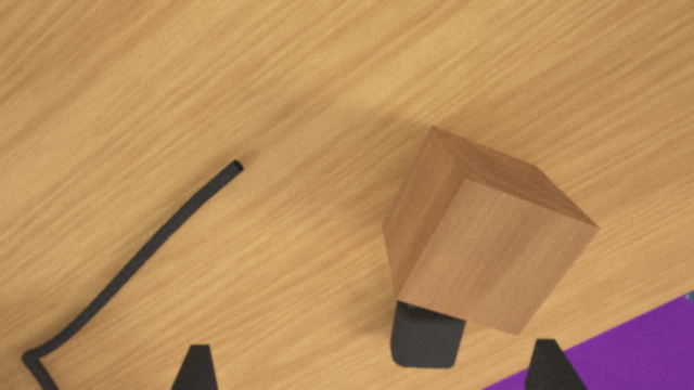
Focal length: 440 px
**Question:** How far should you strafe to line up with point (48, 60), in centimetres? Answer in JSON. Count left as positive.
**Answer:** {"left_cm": 13.5}

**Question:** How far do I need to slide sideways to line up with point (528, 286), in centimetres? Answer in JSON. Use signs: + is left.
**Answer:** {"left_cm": -6.7}

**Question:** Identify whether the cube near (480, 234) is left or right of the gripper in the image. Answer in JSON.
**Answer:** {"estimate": "right"}

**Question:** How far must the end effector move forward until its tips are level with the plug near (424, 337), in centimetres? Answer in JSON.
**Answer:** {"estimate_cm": 7.7}

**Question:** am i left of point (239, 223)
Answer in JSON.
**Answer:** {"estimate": false}

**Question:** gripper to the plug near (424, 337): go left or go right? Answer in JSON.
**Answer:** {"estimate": "right"}

